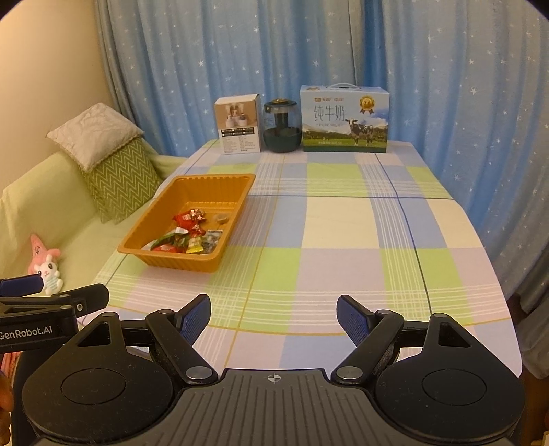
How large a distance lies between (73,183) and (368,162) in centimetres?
138.7

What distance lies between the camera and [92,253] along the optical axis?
3.353 ft

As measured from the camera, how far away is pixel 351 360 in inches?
2.43

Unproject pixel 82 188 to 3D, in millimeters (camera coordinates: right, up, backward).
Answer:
(-1045, 265, -1103)

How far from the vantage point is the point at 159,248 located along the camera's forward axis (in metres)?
0.434

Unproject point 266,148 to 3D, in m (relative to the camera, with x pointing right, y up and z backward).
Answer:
(-0.024, 0.302, -0.843)

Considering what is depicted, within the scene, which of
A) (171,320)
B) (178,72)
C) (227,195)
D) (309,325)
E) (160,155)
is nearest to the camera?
(171,320)

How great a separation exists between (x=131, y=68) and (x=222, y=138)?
1.027 m

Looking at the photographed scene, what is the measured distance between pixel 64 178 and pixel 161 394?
1.467 metres

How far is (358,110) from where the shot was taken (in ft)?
2.232

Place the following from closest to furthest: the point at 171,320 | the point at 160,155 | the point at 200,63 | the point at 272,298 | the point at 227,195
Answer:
the point at 171,320 → the point at 272,298 → the point at 227,195 → the point at 200,63 → the point at 160,155

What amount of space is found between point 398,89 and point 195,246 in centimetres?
85.6

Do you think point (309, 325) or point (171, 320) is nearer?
point (171, 320)

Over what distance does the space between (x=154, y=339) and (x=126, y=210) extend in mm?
1378

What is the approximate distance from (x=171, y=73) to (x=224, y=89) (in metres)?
0.387

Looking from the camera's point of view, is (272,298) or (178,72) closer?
(272,298)

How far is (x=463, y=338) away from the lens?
0.207ft

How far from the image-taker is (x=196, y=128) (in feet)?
4.334

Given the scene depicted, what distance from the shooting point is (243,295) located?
15.84 inches

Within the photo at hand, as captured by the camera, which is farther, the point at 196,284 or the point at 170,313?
the point at 196,284

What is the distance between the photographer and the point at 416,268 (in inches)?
15.76

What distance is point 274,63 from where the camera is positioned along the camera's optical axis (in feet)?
2.911

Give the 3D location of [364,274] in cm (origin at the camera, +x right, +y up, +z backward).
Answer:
(15.2, -6.2, -40.9)
